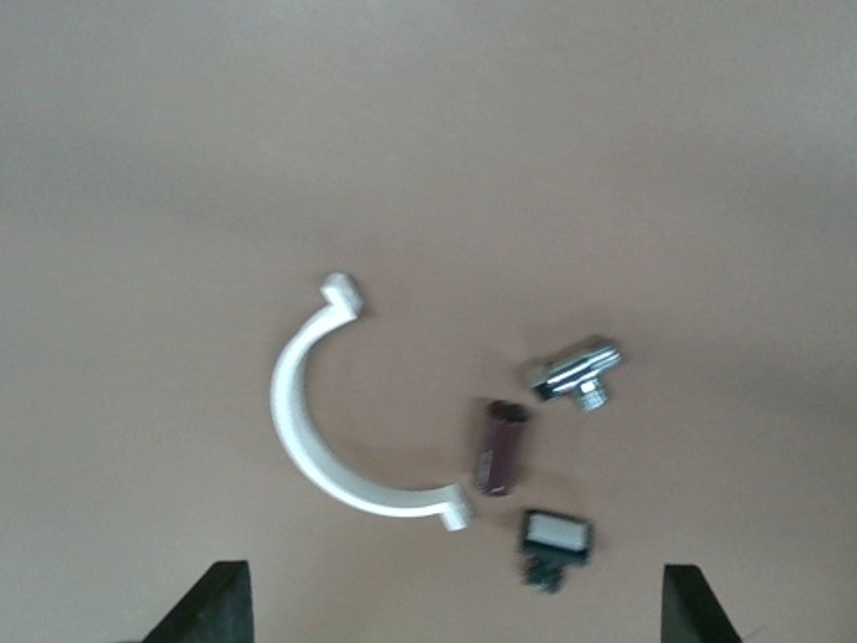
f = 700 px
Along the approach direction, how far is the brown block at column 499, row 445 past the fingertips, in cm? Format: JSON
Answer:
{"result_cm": 31.1}
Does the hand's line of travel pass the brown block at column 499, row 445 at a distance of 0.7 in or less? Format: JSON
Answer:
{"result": false}
